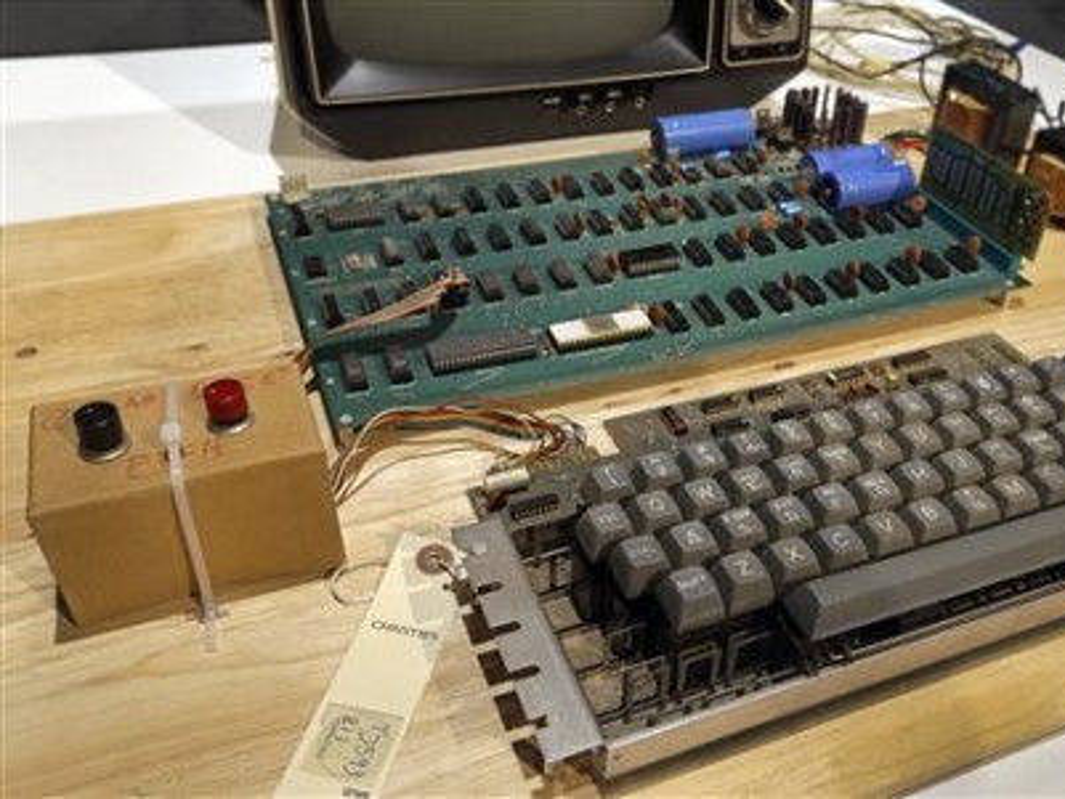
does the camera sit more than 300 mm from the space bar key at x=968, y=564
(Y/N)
Y
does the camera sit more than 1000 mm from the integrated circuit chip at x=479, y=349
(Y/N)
N
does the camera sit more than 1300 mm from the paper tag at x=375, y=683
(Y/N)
N
